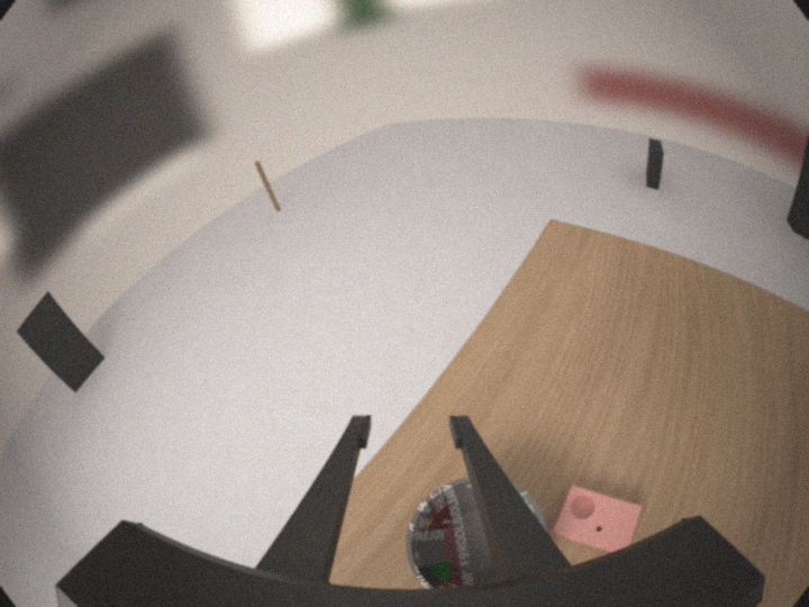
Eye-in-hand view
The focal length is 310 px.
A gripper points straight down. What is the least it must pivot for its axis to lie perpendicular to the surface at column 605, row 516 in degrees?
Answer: 0
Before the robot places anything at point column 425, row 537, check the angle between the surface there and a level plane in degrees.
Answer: 66
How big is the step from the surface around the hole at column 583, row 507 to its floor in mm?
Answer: 10
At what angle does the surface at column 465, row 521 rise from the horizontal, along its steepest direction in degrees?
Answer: 1
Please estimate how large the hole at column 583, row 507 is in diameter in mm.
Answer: 22
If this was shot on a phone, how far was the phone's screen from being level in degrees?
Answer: 49
